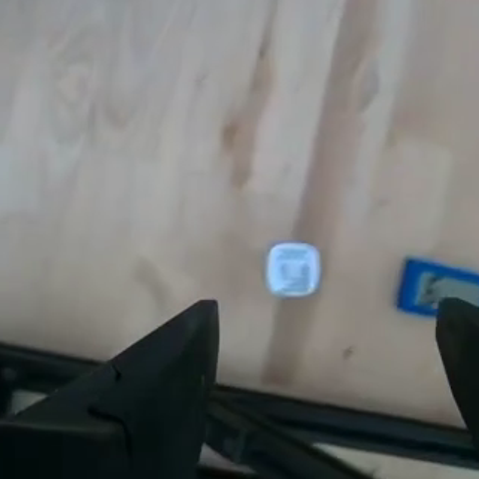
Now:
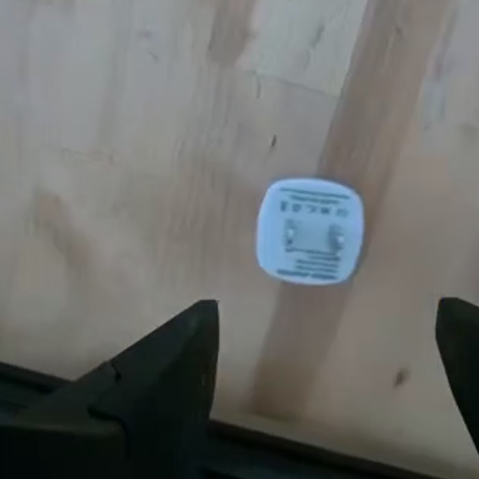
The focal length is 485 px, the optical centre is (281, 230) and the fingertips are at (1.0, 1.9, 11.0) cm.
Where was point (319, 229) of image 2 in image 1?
[297, 267]
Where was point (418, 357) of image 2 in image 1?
[359, 337]
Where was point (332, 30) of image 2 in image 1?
[293, 168]
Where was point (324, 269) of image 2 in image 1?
[302, 287]
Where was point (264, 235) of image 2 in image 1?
[271, 271]
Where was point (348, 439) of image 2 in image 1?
[322, 395]
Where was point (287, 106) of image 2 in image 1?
[273, 207]
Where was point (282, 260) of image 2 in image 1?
[280, 284]
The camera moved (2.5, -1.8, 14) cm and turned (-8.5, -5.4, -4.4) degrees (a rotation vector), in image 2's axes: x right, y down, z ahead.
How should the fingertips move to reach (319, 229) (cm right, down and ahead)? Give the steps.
Same point in image 1: (297, 267)
Lens distortion: small
Without the rotation = (297, 267) rotated by (8.5, 5.4, 4.4) degrees = (343, 198)
Disparity in y = 198 − 229 = -31 px
Pixels from centre = 198 − 230 = -32 px
Depth = (focal length × move down − pixels from centre × move ahead) ÷ disparity = (485 × (-1.8) − (-32) × 14) ÷ (-31) = (-873 − (-448)) ÷ (-31) = -425 ÷ (-31) = 13.7 cm
Right of the camera = (x − centre x) × depth ÷ focal length = (319 − 281) × 13.7 ÷ 485 = 1.1 cm
Down from the camera = (y − centre y) × depth ÷ focal length = (229 − 230) × 13.7 ÷ 485 = 0.0 cm
From the fingertips = (right, down, depth) − fingertips = (1.1, 0.0, 13.7) − (1.0, 1.9, 11.0) = (0.1, -1.9, 2.7) cm
Between the fingers? no
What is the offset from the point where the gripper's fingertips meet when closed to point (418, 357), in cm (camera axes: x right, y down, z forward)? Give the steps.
Same point in image 1: (359, 337)
Lens distortion: small
Without the rotation = (359, 337) rotated by (8.5, 5.4, 4.4) degrees = (399, 272)
Disparity in y = 272 − 357 = -85 px
Pixels from centre = 272 − 230 = 42 px
Depth = (focal length × move down − pixels from centre × move ahead) ÷ disparity = (485 × (-1.8) − 42 × 14) ÷ (-85) = (-873 − 588) ÷ (-85) = -1461 ÷ (-85) = 17.2 cm
Right of the camera = (x − centre x) × depth ÷ focal length = (418 − 281) × 17.2 ÷ 485 = 4.9 cm
Down from the camera = (y − centre y) × depth ÷ focal length = (357 − 230) × 17.2 ÷ 485 = 4.5 cm
From the fingertips = (right, down, depth) − fingertips = (4.9, 4.5, 17.2) − (1.0, 1.9, 11.0) = (3.9, 2.6, 6.2) cm
Between the fingers? no
